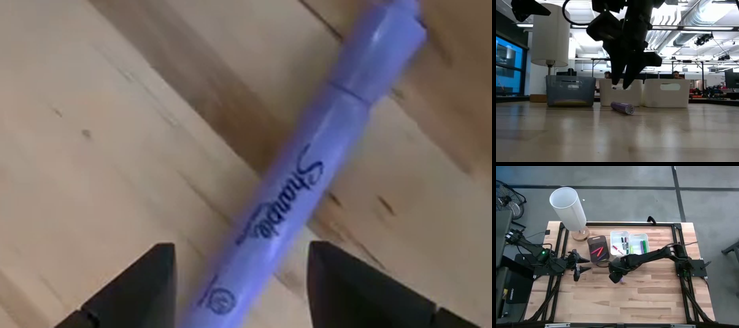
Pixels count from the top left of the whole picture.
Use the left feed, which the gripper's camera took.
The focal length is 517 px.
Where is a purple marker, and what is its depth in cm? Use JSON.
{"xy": [299, 191], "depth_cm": 14.2}
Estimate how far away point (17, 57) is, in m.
0.165
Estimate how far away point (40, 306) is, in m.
0.178
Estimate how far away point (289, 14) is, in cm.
14.9
